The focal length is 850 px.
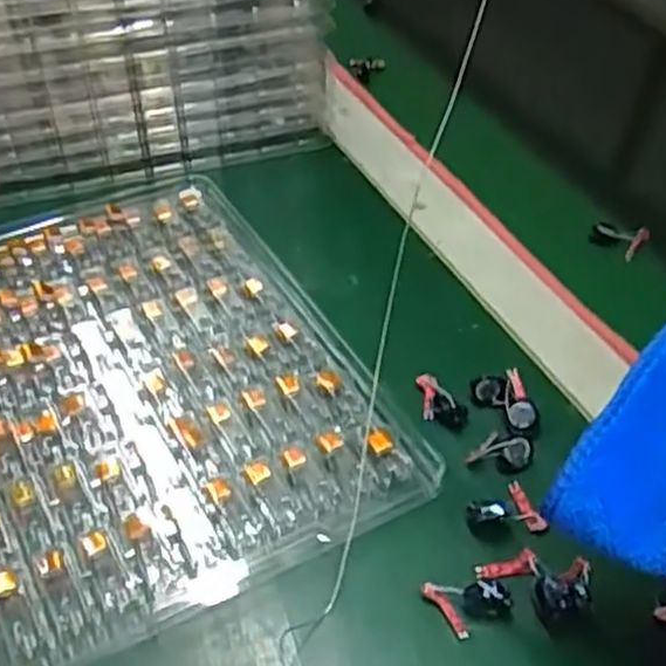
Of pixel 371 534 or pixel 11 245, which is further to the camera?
pixel 11 245

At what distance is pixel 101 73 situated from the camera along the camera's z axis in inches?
19.64

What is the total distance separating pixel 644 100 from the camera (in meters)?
1.295

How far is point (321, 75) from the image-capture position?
1.795ft

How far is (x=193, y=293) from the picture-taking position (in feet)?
1.475

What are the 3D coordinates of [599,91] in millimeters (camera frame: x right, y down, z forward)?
(423, -380, 1369)

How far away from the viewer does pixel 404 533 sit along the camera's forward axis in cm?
35.0

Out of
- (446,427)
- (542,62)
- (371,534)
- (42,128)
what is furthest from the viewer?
(542,62)

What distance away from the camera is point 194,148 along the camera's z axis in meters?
0.549

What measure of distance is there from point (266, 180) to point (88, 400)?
0.215 meters

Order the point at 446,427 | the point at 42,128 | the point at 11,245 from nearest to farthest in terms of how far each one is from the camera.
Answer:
the point at 446,427 → the point at 11,245 → the point at 42,128

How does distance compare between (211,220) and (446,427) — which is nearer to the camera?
(446,427)

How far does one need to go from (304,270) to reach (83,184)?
0.526 ft

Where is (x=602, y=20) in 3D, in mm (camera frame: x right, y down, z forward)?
(389, -450, 1254)

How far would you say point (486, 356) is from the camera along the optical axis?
0.426 m

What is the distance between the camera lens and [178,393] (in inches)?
15.67

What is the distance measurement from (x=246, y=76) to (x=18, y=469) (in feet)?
0.931

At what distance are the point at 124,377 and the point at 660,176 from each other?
3.662 ft

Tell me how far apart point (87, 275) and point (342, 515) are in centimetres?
20.5

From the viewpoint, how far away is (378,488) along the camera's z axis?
364 millimetres

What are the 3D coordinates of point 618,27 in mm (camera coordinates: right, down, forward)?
(414, -441, 1257)

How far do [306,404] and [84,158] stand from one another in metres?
0.238
